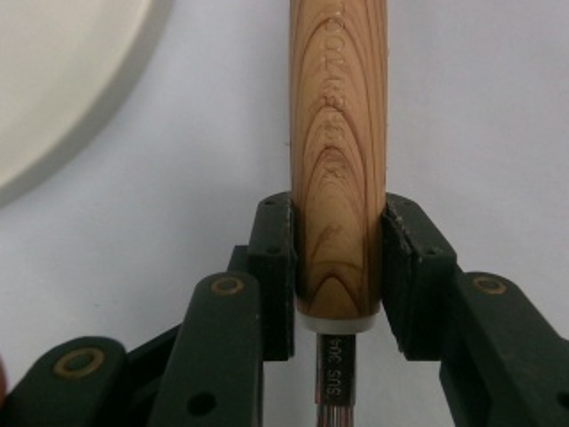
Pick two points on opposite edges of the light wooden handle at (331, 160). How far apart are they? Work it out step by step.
True span ≈ 2.1 cm
Edge pixels: (290, 160), (384, 160)
Span in the image = 384 - 290 = 94 px
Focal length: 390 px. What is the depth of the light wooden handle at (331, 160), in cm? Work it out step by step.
Distance = focal length × true span / span in the image = 390 × 2.1 / 94 = 8.7 cm
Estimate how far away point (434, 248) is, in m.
0.07
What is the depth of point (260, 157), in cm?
11.8
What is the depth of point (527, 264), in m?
0.12
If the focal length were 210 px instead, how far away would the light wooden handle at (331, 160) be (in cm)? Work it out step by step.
Distance = focal length × true span / span in the image = 210 × 2.1 / 94 = 4.7 cm
